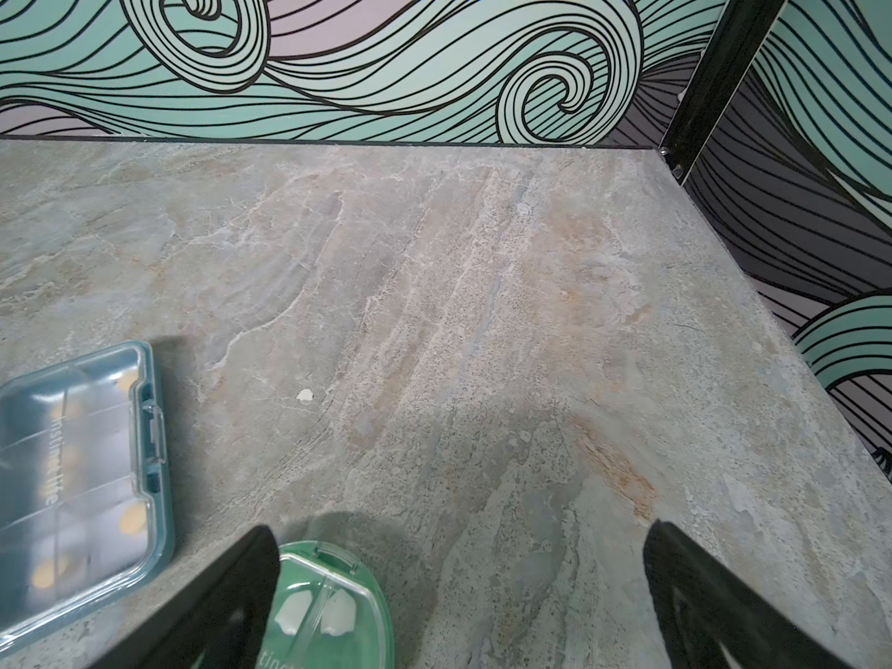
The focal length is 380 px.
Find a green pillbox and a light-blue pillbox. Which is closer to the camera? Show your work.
Green pillbox: pixel (332, 609), depth ≈ 14.3 cm
Light-blue pillbox: pixel (63, 491), depth ≈ 17.1 cm
Compare the depths: 14.3 < 17.1
Closer: green pillbox
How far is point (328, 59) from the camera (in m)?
0.35
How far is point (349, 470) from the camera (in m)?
0.19
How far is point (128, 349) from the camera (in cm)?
20.1
